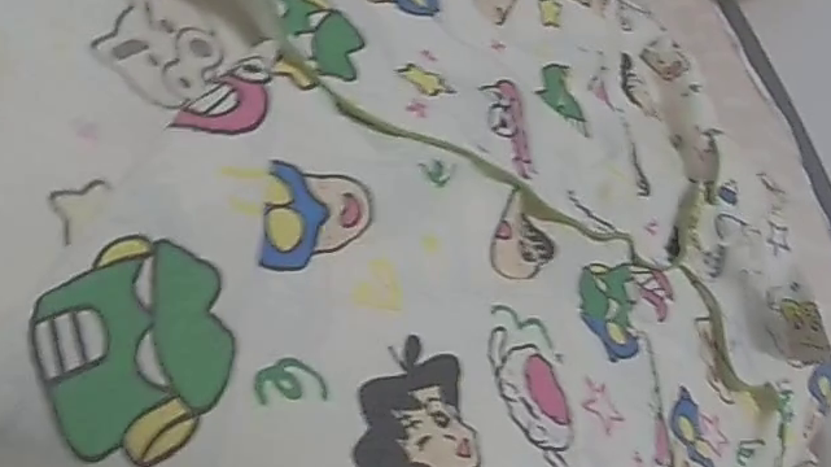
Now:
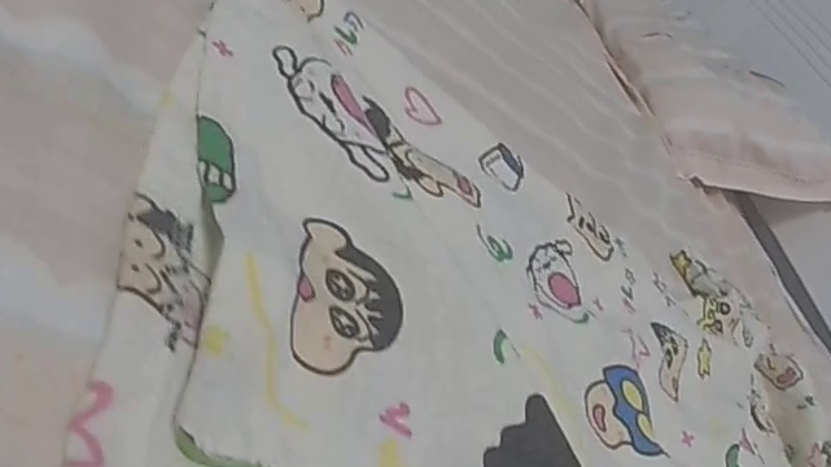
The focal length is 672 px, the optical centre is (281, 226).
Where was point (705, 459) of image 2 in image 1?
[513, 61]
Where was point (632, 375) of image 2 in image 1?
out of view
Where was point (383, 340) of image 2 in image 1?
out of view
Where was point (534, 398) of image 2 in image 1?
out of view
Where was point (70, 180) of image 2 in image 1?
out of view
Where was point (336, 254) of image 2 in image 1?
out of view
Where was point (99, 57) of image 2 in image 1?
out of view
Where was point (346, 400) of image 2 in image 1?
out of view
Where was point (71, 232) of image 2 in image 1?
out of view
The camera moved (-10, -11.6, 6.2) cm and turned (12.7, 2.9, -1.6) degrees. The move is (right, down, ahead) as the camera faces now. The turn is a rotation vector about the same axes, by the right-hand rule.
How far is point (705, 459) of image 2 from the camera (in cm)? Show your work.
Same point in image 1: (513, 61)
Lens distortion: too large to triangulate
Depth ≈ 28.1 cm
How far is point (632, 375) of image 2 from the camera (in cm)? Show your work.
Same point in image 1: out of view, so can't triangulate
Depth ≈ 27.1 cm
